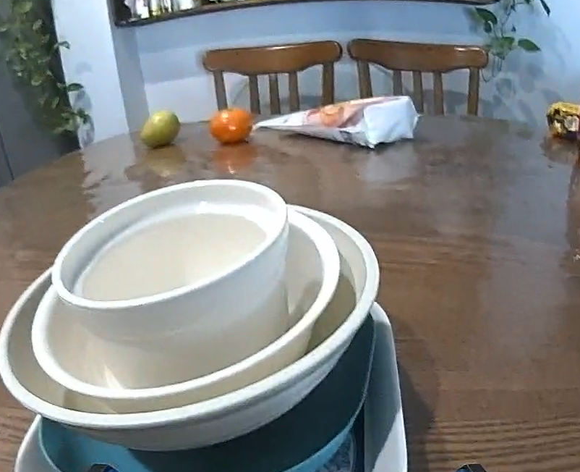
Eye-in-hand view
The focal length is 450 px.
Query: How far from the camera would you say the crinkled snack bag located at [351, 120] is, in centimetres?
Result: 53.4 centimetres
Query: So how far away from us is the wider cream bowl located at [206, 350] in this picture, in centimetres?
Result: 12.2 centimetres
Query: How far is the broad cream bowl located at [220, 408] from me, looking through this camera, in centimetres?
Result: 9.5 centimetres
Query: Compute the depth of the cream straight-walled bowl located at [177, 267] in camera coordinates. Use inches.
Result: 6.9 inches
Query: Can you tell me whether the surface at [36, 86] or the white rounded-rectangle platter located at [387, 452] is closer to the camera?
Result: the white rounded-rectangle platter located at [387, 452]
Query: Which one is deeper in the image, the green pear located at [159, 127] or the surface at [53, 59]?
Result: the surface at [53, 59]
